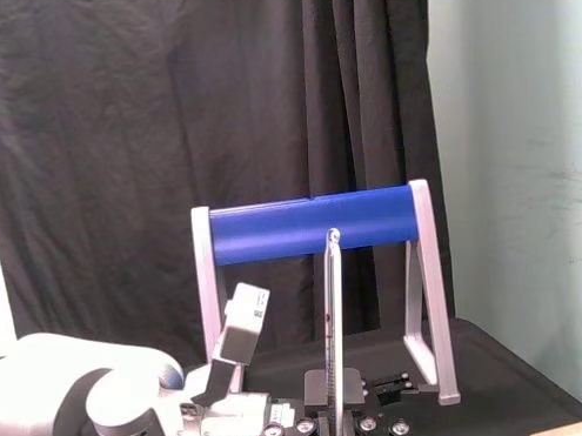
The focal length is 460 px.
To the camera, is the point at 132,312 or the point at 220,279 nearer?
the point at 220,279

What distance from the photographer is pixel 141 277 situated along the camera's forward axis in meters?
1.365

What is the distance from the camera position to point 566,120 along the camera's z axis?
85.2 cm

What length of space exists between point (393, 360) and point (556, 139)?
1.818ft

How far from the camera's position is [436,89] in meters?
1.333

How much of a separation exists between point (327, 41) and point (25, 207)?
3.319ft

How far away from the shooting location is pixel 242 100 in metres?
1.221

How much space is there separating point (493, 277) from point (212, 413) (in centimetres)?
101.2

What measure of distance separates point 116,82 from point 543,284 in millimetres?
1189

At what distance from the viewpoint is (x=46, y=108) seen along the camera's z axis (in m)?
1.332

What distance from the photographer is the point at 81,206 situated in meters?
1.361

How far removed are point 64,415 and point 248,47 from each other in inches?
39.24

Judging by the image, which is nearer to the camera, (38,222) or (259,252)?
(259,252)

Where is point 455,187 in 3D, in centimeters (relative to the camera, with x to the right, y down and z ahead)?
(47.4, -8.8, 131.9)

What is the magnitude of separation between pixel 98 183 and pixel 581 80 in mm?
1206

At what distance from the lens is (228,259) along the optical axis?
1.870 feet

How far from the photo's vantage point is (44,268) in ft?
4.650

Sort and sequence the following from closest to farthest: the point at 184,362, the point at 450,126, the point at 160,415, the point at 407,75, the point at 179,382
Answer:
the point at 160,415 → the point at 179,382 → the point at 407,75 → the point at 450,126 → the point at 184,362

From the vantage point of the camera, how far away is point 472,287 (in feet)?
4.345

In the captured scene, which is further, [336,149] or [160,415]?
[336,149]

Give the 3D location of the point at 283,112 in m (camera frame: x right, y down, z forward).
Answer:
(-0.017, -0.265, 1.160)

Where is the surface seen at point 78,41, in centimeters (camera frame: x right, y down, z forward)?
(-58.4, -48.5, 127.9)

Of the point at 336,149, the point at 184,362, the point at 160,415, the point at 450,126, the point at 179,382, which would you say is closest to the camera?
the point at 160,415
